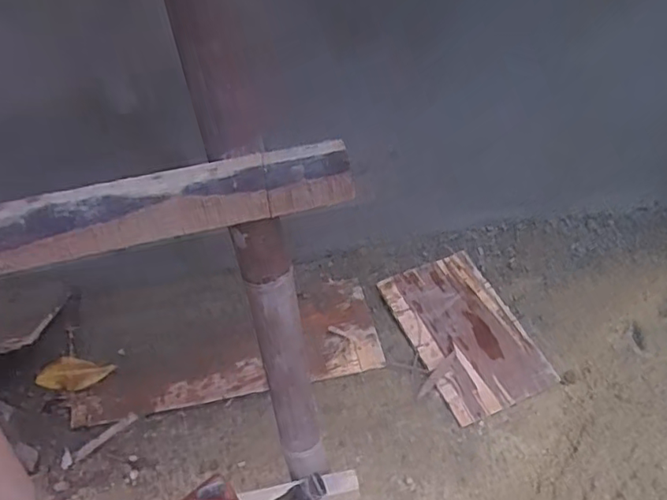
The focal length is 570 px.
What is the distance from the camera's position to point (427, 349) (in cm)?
148.2

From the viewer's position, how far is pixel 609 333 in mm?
1530

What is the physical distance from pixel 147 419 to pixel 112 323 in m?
0.30

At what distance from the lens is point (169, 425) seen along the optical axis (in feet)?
4.55

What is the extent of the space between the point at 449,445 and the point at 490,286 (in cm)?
48.8

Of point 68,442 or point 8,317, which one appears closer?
point 68,442

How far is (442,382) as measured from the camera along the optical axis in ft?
4.69

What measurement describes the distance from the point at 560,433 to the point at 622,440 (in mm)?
136

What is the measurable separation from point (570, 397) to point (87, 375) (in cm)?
118.2

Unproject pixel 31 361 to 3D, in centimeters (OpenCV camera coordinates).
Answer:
(-78.2, 28.9, 149.0)

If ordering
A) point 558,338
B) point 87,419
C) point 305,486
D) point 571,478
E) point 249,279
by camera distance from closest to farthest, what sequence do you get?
point 305,486
point 249,279
point 571,478
point 87,419
point 558,338

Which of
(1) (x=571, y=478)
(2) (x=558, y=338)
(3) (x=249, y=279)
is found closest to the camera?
(3) (x=249, y=279)

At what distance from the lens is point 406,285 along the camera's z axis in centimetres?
161.1

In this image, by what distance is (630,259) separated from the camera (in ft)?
5.59

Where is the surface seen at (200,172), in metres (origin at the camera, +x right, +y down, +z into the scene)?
(-0.126, -0.074, 0.547)

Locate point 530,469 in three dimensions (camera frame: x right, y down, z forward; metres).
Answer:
(0.447, 0.497, 1.302)

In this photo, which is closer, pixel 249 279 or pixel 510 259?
pixel 249 279

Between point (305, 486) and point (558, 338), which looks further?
point (558, 338)

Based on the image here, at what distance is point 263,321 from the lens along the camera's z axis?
2.268ft

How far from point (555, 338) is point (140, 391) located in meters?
1.08

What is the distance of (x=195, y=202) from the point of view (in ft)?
1.77

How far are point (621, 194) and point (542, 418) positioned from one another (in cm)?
87.2

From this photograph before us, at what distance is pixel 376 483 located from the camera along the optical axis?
51.34 inches
